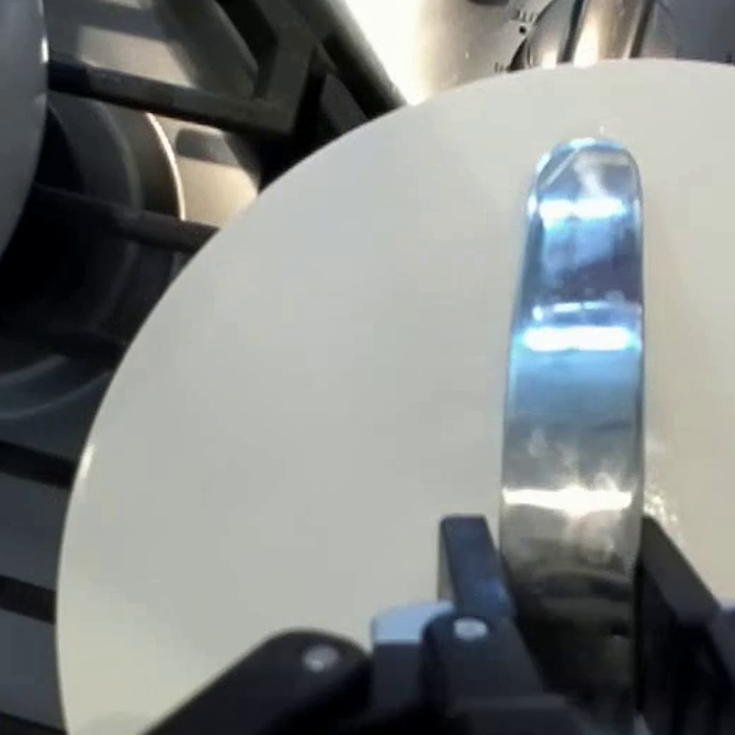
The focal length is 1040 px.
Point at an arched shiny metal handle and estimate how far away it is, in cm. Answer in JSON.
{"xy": [573, 436], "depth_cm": 15.9}
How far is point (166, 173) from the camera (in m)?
0.324
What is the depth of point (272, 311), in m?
0.194
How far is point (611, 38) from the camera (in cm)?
26.6
